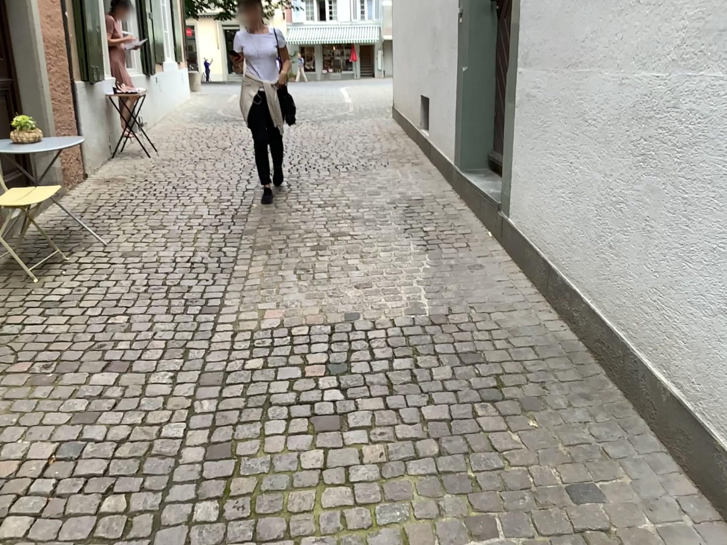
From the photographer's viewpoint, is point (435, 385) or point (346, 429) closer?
point (346, 429)

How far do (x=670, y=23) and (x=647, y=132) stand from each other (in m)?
0.35

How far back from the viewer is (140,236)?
473 cm

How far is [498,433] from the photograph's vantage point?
2.38m

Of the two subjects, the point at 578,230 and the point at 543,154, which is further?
the point at 543,154

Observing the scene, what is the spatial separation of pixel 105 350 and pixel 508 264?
2.30m

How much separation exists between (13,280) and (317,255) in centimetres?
178

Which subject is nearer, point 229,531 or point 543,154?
point 229,531

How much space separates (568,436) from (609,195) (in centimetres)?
94

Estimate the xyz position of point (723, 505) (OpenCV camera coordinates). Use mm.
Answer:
(1007, 652, 1886)

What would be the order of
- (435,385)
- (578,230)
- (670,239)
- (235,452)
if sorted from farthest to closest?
1. (578,230)
2. (435,385)
3. (235,452)
4. (670,239)

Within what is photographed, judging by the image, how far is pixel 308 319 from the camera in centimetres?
341

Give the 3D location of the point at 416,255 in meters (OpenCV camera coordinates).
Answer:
(0.34, -0.11, 4.30)

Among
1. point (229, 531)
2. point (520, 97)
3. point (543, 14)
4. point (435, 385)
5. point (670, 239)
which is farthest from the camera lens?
point (520, 97)

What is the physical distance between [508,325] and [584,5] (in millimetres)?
1457

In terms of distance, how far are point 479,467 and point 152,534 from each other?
3.36 feet

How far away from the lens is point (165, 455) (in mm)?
2351

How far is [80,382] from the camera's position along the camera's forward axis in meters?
2.80

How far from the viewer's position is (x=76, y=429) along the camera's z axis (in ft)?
8.13

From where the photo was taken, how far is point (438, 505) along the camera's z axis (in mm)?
2031

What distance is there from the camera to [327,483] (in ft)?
7.07

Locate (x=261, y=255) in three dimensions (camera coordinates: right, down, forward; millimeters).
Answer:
(-666, -110, 4384)

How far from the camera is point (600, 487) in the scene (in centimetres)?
206
